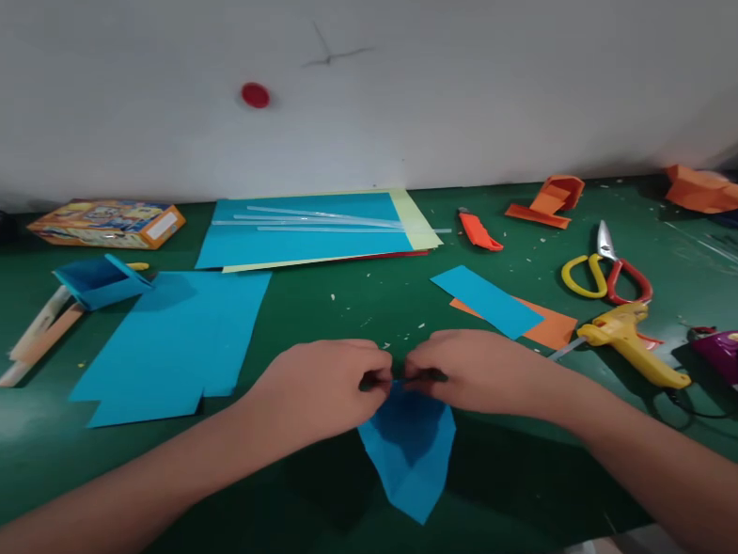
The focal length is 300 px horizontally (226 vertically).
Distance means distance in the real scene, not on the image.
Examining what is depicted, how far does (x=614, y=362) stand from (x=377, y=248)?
0.343 metres

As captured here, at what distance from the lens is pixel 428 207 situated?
20.83 inches

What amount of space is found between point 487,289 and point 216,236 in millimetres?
404

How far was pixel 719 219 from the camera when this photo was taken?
1.618 ft

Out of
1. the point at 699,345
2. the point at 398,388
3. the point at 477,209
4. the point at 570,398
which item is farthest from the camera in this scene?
the point at 477,209

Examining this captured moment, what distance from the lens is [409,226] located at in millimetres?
486

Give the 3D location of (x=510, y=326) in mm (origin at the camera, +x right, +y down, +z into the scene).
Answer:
(170, 78, 341)

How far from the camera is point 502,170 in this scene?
582mm

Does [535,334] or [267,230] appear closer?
[535,334]

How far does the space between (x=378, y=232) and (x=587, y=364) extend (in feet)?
1.174

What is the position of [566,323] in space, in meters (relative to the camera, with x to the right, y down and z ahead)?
(0.239, 0.075, 0.340)

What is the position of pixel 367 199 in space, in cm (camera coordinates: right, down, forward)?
(0.0, -18.3, 54.7)

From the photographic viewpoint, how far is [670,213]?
0.513 m

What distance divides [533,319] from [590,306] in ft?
0.273

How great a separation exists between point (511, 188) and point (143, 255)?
649 mm

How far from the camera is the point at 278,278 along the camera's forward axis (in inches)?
16.14

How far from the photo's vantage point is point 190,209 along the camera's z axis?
1.750 feet

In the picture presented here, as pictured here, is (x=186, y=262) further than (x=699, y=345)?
Yes

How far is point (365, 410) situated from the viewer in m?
0.203

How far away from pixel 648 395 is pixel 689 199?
518 millimetres

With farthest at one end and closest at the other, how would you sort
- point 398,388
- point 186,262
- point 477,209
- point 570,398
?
point 477,209 → point 186,262 → point 398,388 → point 570,398

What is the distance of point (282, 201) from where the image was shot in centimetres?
53.5

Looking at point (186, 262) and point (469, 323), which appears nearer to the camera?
point (469, 323)
